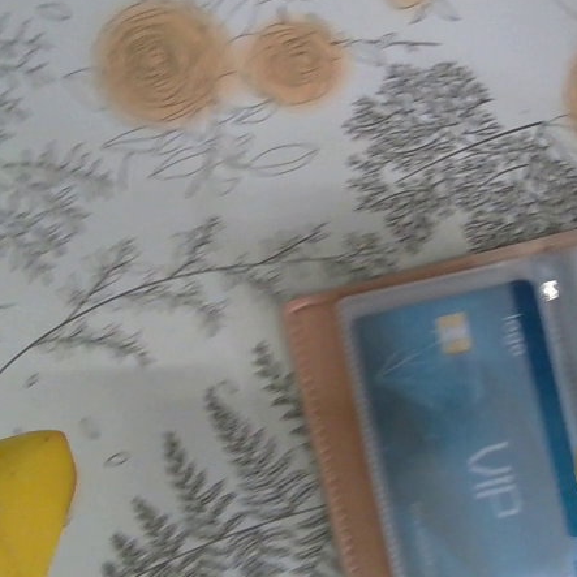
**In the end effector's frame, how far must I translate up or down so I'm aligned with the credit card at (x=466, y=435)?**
Down: 33 millimeters.

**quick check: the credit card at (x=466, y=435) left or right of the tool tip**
Right.

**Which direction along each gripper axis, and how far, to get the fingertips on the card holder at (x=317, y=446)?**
Left: 1 millimeter / down: 40 millimeters / forward: 40 millimeters.

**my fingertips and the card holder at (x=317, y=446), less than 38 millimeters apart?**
No.

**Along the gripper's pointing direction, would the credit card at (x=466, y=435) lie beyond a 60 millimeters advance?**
No.

